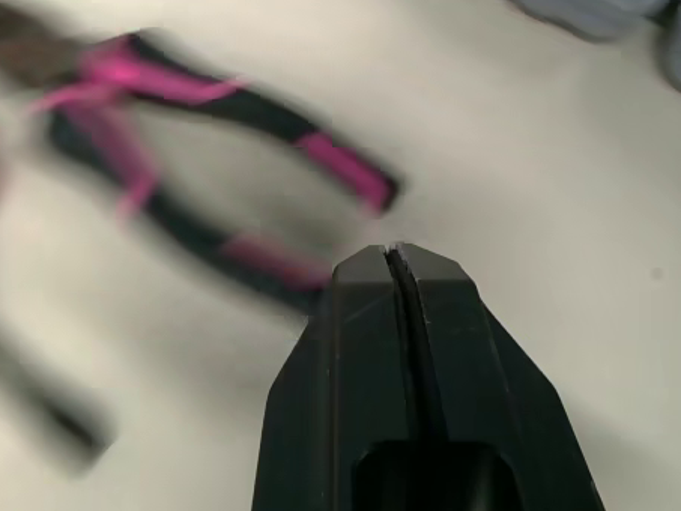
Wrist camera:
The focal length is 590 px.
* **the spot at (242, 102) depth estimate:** 175 millimetres.
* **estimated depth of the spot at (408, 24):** 201 millimetres.
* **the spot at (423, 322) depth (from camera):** 71 millimetres.
